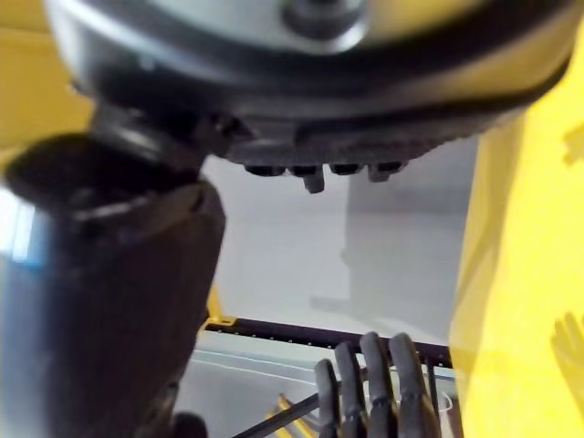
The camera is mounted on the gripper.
The distance between the lens and point (54,378) is 4.1 centimetres.
The z-distance from the camera to point (328,79) is 6.1 centimetres.
Point (553,96) appears at a camera distance of 23.3 centimetres.
Of point (380,150) and point (83,227), the one sitting further away is point (380,150).
Point (371,88) has a depth from the camera of 6.1 centimetres.
The camera sees point (375,138) at a depth of 7.4 centimetres.
